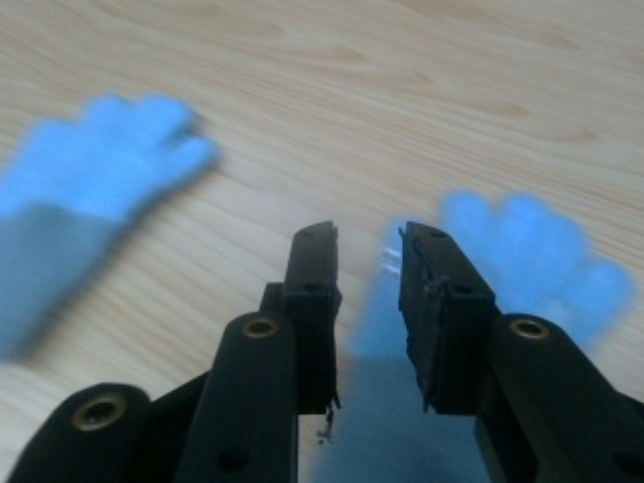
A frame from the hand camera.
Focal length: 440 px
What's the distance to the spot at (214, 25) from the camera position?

244 millimetres

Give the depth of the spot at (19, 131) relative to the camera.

211 millimetres

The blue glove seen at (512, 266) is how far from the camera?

160 millimetres

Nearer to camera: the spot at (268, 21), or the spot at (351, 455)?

the spot at (351, 455)

